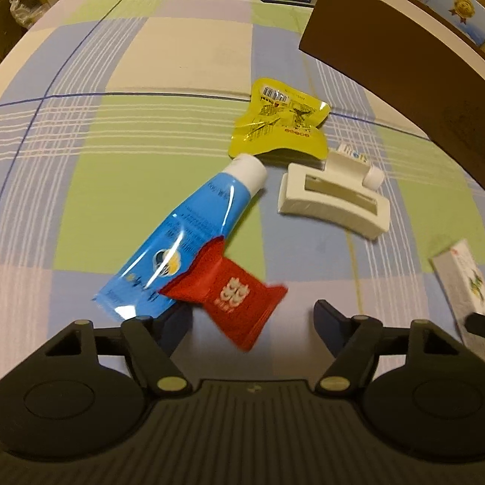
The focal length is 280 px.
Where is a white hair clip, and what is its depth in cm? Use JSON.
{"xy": [332, 202], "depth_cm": 18.8}
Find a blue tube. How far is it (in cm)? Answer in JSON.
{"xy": [190, 231], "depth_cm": 16.9}
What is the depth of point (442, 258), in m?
0.213
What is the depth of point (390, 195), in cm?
24.1
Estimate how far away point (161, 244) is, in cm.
16.6
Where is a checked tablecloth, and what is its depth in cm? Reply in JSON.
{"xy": [119, 123], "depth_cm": 20.6}
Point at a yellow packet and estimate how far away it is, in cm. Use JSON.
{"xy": [279, 123], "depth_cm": 22.0}
